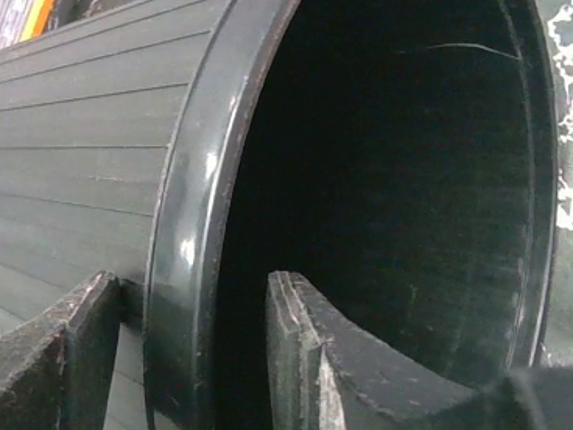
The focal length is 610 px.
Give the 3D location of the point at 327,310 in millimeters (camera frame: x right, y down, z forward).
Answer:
(7, 17, 113)

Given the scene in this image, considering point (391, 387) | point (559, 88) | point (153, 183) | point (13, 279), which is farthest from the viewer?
point (559, 88)

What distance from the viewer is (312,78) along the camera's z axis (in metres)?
0.248

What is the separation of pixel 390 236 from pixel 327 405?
0.184 m

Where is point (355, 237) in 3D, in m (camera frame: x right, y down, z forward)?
(0.029, 0.010, 0.266)

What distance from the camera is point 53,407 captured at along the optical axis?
0.304ft

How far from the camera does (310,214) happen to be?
270mm

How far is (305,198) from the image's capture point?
269mm

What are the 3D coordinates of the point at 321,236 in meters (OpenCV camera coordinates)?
(0.015, 0.009, 0.270)

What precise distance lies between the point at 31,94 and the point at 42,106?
1.5 centimetres

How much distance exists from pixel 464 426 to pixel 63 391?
7.4 centimetres

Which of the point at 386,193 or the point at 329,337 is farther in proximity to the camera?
the point at 386,193

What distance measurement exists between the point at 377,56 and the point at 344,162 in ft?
0.153

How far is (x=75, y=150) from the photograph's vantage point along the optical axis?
17.1 cm

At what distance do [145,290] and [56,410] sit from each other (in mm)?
37

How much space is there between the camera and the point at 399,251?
0.260 m

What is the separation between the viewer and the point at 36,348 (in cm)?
8.9

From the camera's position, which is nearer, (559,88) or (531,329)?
(531,329)

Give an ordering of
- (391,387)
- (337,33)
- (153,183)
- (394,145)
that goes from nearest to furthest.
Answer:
(391,387), (153,183), (337,33), (394,145)

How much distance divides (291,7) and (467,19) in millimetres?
119

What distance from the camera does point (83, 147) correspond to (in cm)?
16.9

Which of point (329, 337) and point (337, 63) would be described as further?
point (337, 63)

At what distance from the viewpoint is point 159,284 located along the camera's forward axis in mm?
125
